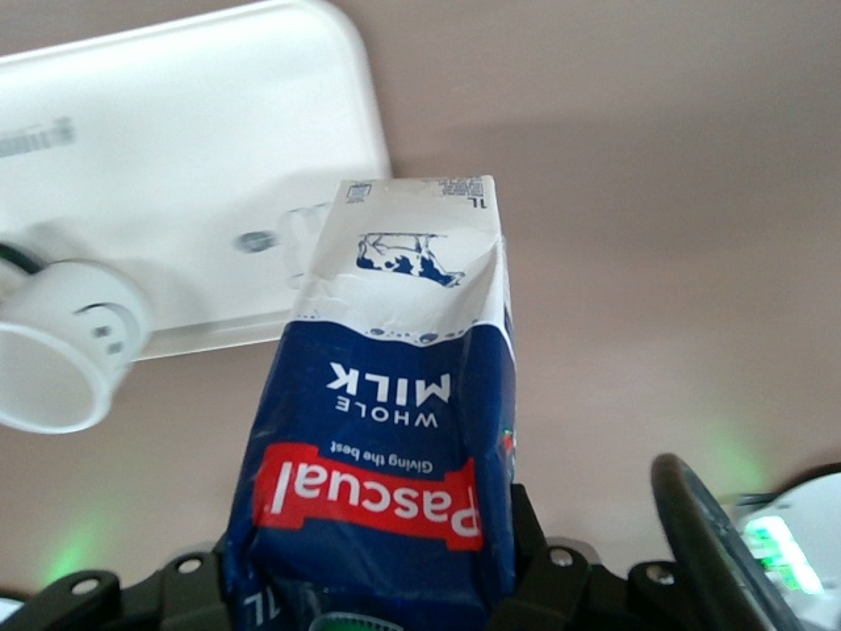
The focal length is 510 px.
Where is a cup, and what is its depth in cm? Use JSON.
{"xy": [74, 325], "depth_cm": 31.9}
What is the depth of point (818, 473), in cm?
53.3
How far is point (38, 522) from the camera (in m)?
0.571
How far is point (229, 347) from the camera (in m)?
0.422
